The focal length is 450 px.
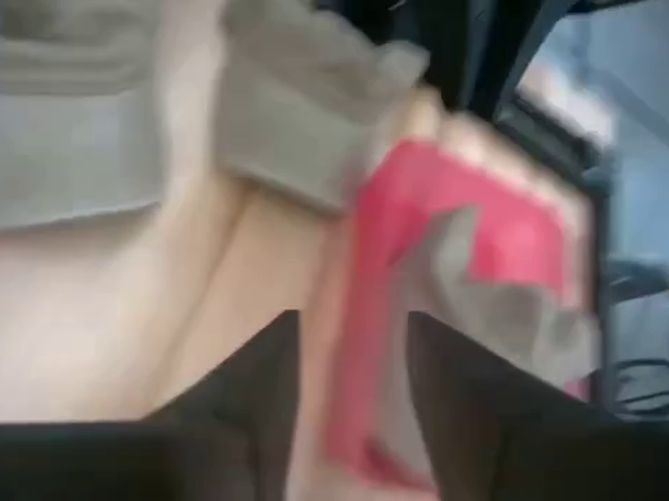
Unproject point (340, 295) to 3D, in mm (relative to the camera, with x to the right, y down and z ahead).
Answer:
(4, 36, 365)

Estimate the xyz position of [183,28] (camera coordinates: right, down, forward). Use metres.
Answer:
(-0.127, -0.186, 0.374)

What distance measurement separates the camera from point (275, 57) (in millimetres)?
352

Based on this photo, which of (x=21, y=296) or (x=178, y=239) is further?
(x=178, y=239)

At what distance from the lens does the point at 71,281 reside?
0.908 feet

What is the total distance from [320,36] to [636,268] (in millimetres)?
439

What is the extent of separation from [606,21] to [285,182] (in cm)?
320.9

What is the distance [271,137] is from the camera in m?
0.337

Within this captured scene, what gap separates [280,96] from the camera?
1.140 ft

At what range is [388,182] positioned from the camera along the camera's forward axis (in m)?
0.362

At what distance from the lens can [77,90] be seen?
268mm

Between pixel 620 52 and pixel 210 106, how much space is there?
10.255 feet

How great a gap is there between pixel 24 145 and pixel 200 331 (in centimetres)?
15.4

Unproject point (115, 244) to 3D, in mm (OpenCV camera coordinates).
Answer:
(-146, -4, 295)

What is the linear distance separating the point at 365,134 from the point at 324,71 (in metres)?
0.064

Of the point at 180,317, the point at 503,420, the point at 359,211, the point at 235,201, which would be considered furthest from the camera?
the point at 359,211

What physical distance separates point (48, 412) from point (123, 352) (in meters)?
0.051

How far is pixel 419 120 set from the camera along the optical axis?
0.476 metres

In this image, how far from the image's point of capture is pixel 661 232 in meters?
2.298

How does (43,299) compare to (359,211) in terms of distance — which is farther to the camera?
(359,211)

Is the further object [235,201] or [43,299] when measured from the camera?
[235,201]

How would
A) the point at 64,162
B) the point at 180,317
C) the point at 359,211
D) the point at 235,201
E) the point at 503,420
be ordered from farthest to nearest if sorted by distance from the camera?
1. the point at 359,211
2. the point at 235,201
3. the point at 180,317
4. the point at 64,162
5. the point at 503,420

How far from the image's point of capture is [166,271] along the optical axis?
306mm
